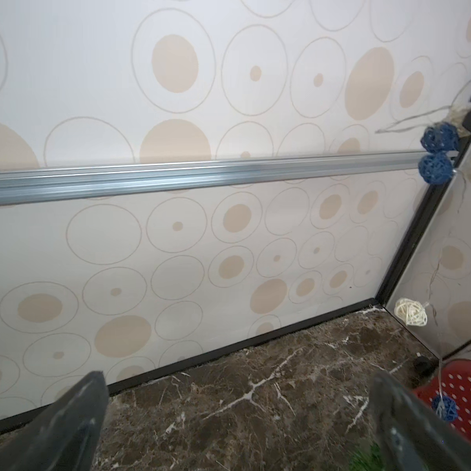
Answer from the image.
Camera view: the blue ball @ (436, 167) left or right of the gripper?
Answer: right
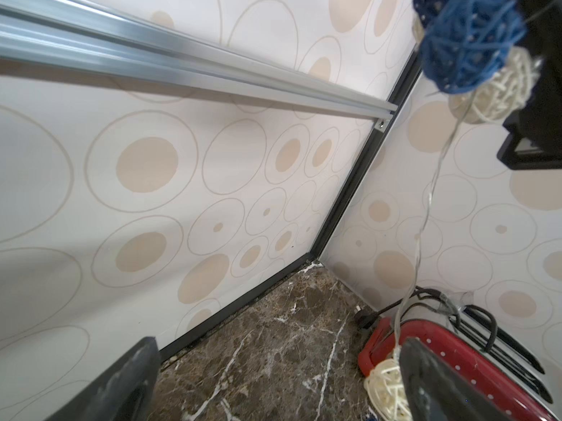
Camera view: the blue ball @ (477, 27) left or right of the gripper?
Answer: right
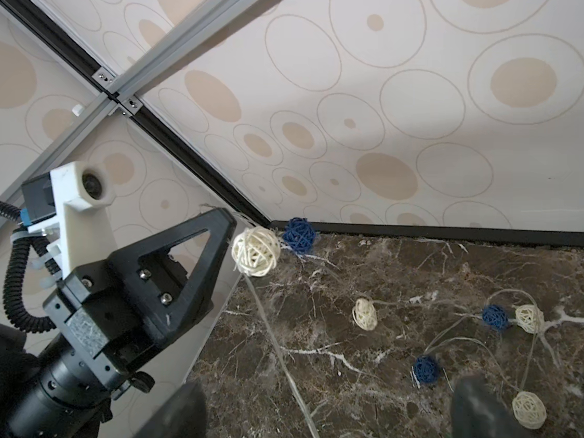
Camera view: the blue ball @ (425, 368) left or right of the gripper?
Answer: right
